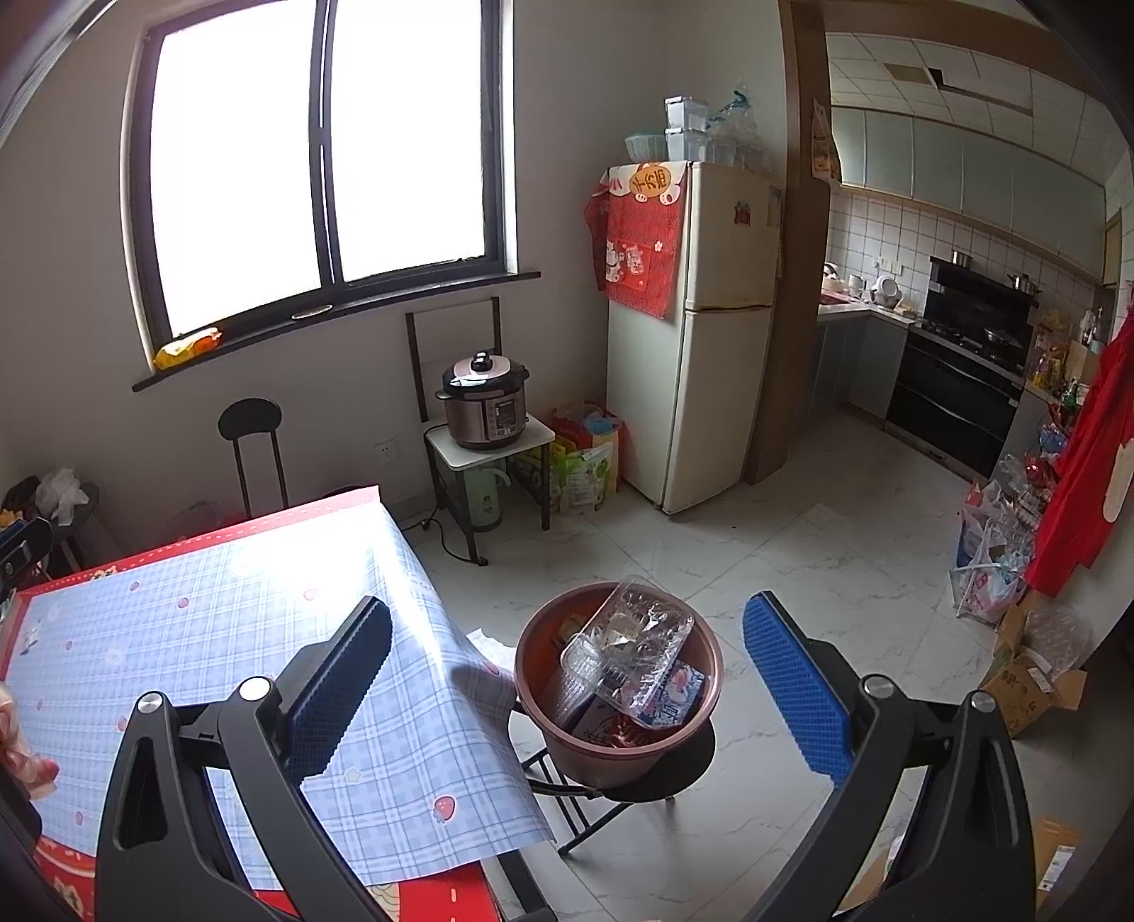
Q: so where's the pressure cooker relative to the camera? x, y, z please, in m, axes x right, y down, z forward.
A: [-0.249, -0.197, 1.341]
